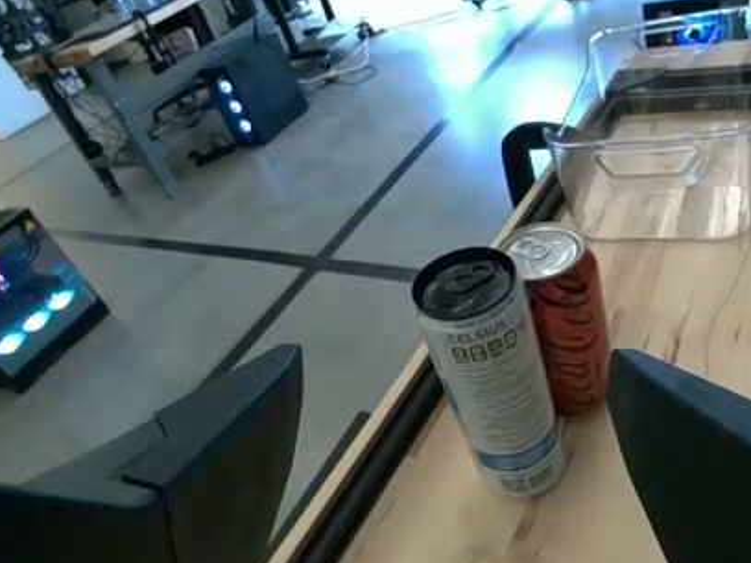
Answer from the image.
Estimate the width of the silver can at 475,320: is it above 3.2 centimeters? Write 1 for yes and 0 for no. 1
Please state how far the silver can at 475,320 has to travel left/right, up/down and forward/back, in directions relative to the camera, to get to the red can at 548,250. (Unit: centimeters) 5 centimeters to the right, 4 centimeters up, 7 centimeters forward
